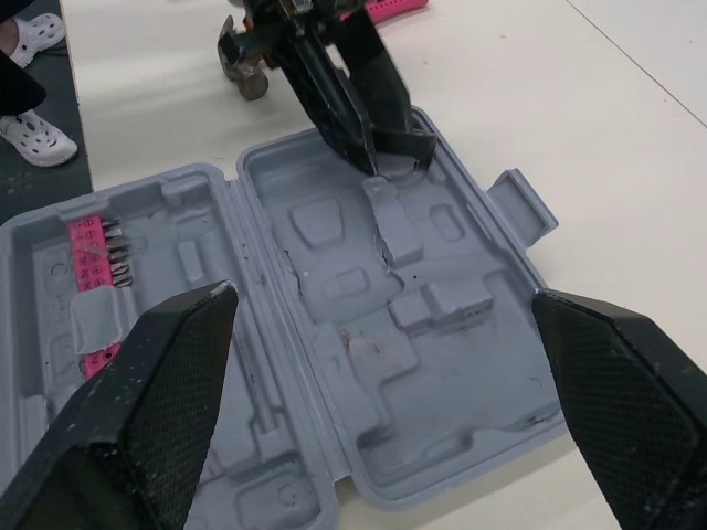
- the surface at (622, 44) → the surface at (146, 209) length: 383 mm
- further back: the surface at (622, 44) or the surface at (146, 209): the surface at (622, 44)
- estimated depth of the surface at (301, 258): 231 mm
- d(the surface at (270, 296), the surface at (299, 23)): 127 mm
- distant one of the surface at (270, 296), the surface at (677, 384): the surface at (270, 296)
